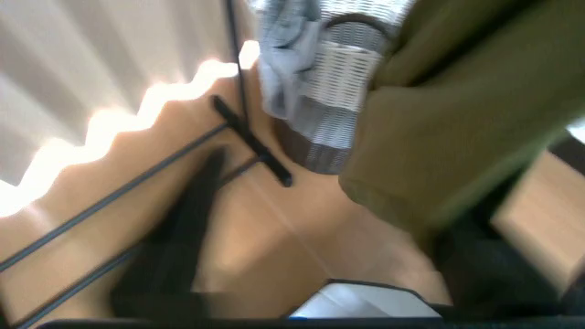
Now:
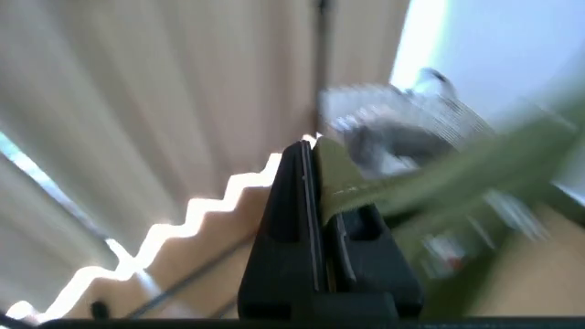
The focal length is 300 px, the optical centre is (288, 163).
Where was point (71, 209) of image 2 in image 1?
out of view
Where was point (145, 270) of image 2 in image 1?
[37, 204]
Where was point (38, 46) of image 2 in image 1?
out of view
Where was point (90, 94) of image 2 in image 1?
out of view
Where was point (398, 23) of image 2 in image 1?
out of view
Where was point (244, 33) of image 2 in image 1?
out of view
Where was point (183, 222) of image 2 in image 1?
[83, 143]
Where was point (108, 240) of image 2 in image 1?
out of view
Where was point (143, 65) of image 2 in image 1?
out of view
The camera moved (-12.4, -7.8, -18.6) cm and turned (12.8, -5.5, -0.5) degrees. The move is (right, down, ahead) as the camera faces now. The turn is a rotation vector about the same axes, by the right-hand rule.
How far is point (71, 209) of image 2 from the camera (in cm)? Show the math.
In image 1: out of view, so can't triangulate
Depth by eye ≈ 79.8 cm
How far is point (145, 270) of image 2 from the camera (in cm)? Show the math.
In image 1: (37, 204)
Lens distortion: small
With the camera's turn undone = (37, 204) rotated by (-12.8, 5.5, 0.5) degrees = (70, 268)
Shift in x = 70 - 145 = -75 px
Pixels from centre = 70 - 288 = -218 px
Depth = (focal length × move right - pixels from centre × move ahead) / shift = (300 × (-12.4) - (-218) × (-18.6)) / (-75) = (-3720 - 4054.8) / (-75) = -7774.8 / (-75) = 103.7 cm
